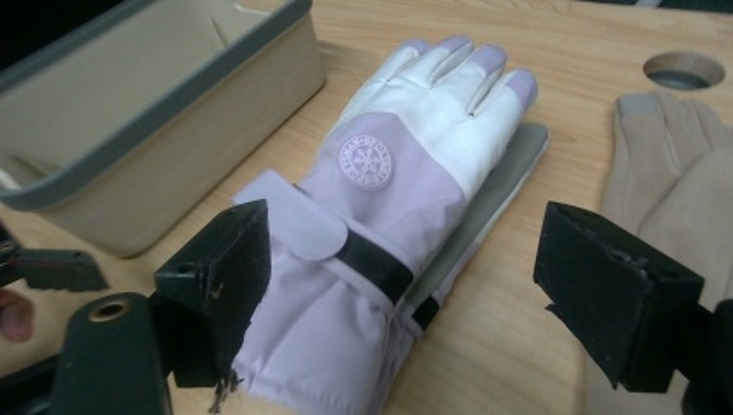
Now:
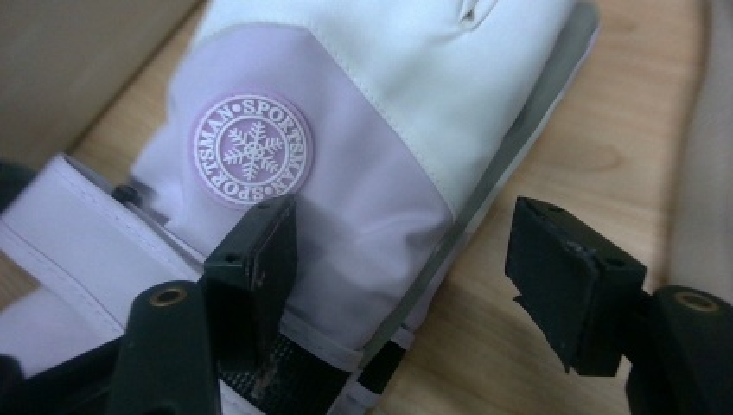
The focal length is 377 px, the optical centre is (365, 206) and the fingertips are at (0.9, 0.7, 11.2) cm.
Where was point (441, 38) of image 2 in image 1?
[458, 122]
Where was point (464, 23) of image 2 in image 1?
[469, 116]
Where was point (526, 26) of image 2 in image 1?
[498, 118]
